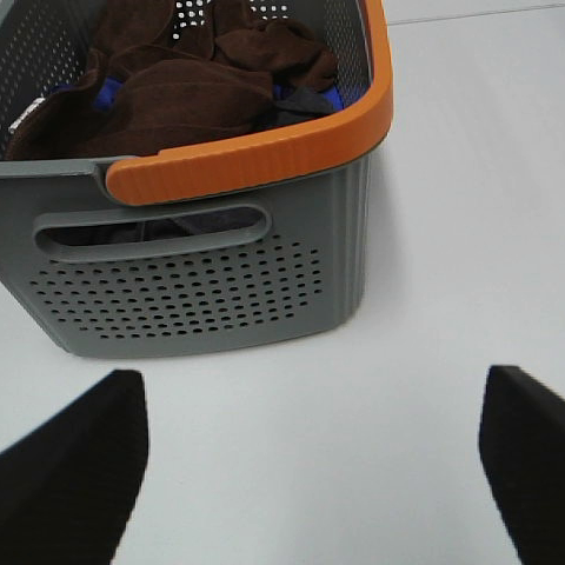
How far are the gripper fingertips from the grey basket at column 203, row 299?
24.5 centimeters.

